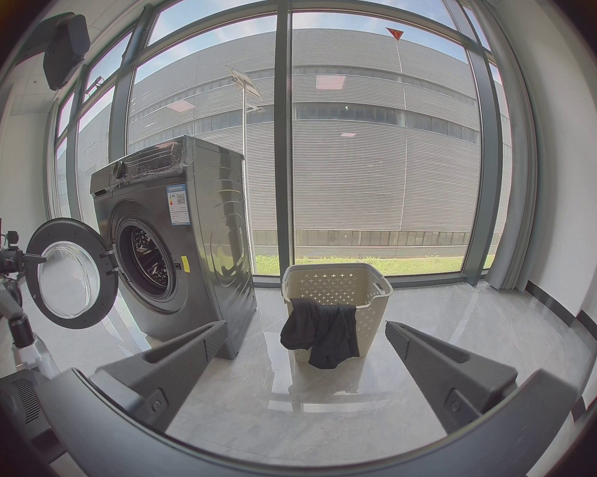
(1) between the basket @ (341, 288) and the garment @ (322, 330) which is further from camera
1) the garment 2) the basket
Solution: 2) the basket
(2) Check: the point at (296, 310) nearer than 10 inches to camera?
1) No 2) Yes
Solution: 1) No
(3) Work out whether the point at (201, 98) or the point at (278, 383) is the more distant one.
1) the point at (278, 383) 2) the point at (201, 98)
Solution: 2) the point at (201, 98)
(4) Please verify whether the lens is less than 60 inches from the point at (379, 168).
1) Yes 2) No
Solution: 1) Yes
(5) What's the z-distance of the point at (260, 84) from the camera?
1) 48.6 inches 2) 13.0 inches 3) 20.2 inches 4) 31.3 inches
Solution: 4) 31.3 inches
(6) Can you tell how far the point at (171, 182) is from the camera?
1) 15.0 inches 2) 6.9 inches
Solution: 1) 15.0 inches
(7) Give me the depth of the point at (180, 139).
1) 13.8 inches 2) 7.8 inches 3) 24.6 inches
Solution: 1) 13.8 inches
